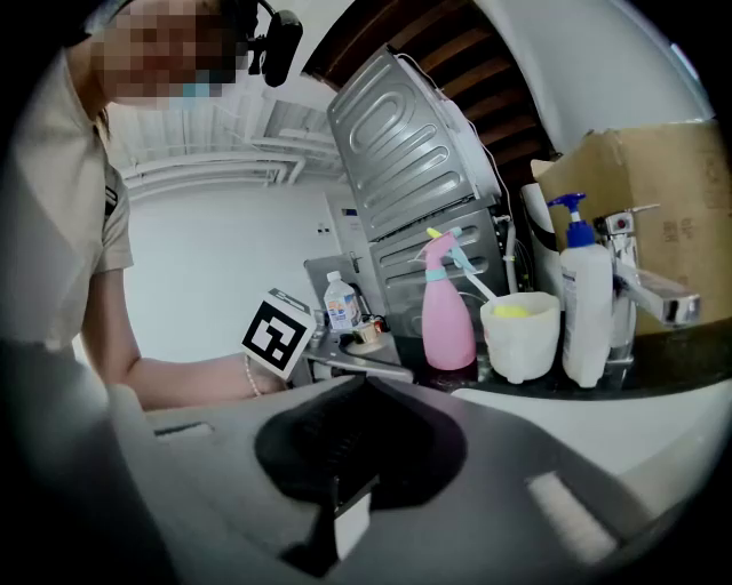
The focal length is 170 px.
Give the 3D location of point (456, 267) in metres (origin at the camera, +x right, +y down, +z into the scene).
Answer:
(0.290, -0.078, 0.518)

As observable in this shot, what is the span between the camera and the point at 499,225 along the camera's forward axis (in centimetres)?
41.7

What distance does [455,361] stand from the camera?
230 millimetres

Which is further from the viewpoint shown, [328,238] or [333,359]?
[328,238]

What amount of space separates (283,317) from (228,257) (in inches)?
75.75

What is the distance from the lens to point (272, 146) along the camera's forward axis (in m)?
1.400

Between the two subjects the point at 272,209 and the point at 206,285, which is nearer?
the point at 206,285

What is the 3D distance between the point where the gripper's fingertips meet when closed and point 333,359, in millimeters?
71

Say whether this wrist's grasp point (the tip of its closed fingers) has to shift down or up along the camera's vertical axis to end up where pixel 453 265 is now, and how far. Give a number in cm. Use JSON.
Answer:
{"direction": "up", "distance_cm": 13.9}

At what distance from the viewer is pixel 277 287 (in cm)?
176.1

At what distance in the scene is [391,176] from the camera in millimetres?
574

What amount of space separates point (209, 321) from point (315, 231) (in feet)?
5.247

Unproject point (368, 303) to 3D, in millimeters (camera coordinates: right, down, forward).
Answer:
(26, 165, 2465)

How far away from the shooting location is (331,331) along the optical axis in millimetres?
236

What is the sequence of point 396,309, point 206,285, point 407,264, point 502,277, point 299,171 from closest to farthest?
1. point 502,277
2. point 407,264
3. point 396,309
4. point 206,285
5. point 299,171

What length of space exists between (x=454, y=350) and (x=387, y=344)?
0.352 feet

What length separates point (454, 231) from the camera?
0.238 meters

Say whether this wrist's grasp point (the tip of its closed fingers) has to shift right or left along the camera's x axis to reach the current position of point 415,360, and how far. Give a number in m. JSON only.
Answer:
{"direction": "right", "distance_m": 0.095}

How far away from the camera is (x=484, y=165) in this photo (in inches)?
15.39

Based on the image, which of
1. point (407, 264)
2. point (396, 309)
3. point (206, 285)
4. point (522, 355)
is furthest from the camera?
point (206, 285)

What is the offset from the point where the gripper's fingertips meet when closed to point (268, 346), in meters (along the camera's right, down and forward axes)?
(-0.088, 0.000, 0.042)

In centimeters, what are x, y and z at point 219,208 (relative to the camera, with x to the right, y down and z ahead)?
(-161.9, -91.5, 143.6)

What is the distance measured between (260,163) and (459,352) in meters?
2.350

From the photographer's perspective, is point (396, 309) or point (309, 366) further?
point (396, 309)

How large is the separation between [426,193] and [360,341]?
0.530 meters

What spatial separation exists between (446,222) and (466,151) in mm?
237

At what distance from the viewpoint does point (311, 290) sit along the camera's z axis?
6.554ft
